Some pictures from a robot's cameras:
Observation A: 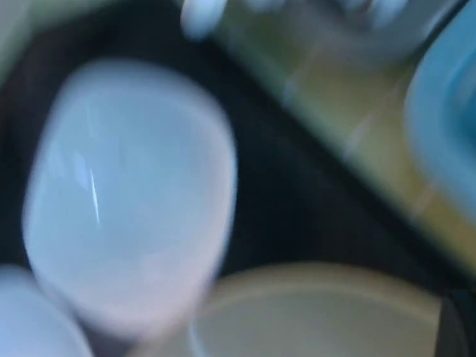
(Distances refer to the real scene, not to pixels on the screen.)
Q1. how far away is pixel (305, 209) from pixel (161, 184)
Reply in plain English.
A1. Roughly 8.9 cm.

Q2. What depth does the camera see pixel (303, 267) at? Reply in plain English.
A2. Its depth is about 30.9 cm.

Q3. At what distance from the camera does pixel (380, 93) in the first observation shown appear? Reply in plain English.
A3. Looks like 30.1 cm.

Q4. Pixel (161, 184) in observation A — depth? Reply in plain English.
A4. I'd estimate 34.4 cm.

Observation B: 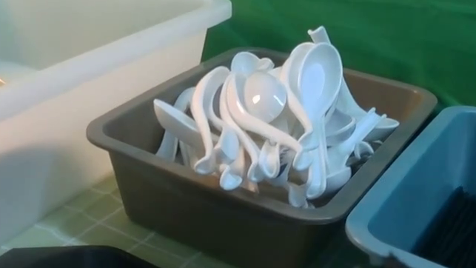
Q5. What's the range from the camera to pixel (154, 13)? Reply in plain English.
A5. Maybe 78.4 cm.

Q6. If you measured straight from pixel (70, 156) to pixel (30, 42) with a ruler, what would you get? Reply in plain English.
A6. My estimate is 36.5 cm.

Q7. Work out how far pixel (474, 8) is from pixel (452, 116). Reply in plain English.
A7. They're about 9.9 cm apart.

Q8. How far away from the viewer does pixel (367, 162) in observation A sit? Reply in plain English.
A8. 30.0 cm.

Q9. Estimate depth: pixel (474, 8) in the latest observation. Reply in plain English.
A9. I'd say 61.7 cm.

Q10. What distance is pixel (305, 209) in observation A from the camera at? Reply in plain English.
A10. That's 31.2 cm.

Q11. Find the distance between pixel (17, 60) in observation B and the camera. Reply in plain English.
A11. Looks like 91.0 cm.

